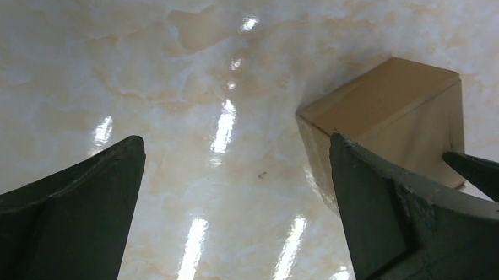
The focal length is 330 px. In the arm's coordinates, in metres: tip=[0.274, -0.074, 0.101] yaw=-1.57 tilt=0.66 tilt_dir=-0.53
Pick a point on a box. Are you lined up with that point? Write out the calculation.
Box: pixel (402, 110)
Where the gripper would land, going straight down: (189, 91)
Error right in the picture: about 0.130 m
Error up in the picture: about -0.011 m
Picture right, in the arm's axes = (cos(yaw), sin(yaw)) = (cos(-1.57), sin(-1.57)) = (0.001, -1.000)
Picture up, in the arm's axes = (-sin(yaw), cos(yaw)) = (1.000, 0.001)
Move = error right * picture right + error up * picture up = 0.130 * (0.001, -1.000) + (-0.011) * (1.000, 0.001) = (-0.011, -0.130) m
Goal = tip + move = (0.274, -0.074) + (-0.011, -0.130) = (0.263, -0.204) m
Distance to move = sqrt((-0.011)^2 + (-0.130)^2) = 0.130 m
Lined up (within 0.02 m)? 0.130 >= 0.02, so no
